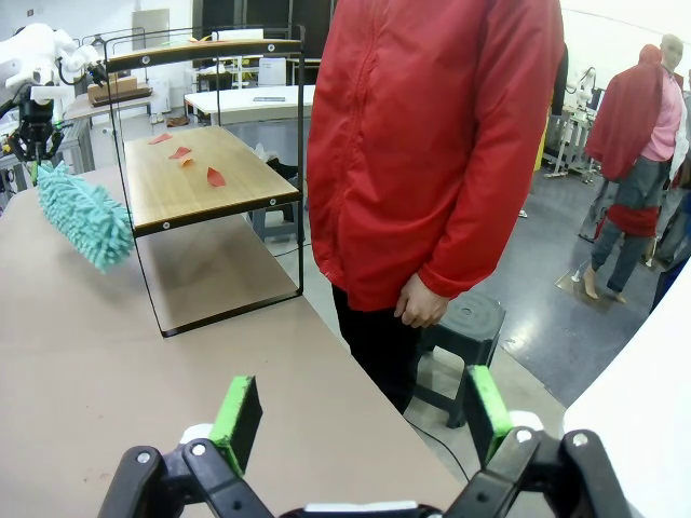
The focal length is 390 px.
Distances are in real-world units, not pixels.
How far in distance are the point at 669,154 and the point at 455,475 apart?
73.98 inches

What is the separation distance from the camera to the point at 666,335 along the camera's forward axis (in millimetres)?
514

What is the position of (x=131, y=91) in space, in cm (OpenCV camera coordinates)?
(-135.1, -112.3, 200.6)

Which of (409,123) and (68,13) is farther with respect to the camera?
(68,13)

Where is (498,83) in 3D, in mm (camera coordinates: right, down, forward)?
(183, -224, 406)

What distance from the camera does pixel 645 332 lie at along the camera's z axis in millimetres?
518

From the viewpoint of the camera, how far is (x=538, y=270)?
7.765 ft

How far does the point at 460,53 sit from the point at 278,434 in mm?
483

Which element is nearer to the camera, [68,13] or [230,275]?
[230,275]

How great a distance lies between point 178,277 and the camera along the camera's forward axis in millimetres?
577

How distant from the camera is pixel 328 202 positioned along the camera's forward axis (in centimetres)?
64.1

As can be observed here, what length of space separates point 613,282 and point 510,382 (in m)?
1.16

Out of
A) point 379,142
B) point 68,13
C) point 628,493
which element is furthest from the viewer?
point 68,13

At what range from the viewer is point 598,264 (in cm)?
204.9

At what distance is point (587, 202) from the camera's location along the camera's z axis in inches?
140.34

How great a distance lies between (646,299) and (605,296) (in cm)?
41.9

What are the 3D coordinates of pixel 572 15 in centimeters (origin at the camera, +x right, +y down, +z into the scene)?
(329.0, -368.3, 407.0)

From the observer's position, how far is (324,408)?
0.41 m

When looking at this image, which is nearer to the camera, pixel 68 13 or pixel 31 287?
pixel 31 287

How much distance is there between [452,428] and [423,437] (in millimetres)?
120

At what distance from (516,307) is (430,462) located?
1.89m

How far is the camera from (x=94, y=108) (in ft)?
5.88

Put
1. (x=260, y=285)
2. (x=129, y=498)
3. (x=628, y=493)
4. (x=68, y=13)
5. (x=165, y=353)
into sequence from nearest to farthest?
1. (x=129, y=498)
2. (x=628, y=493)
3. (x=165, y=353)
4. (x=260, y=285)
5. (x=68, y=13)
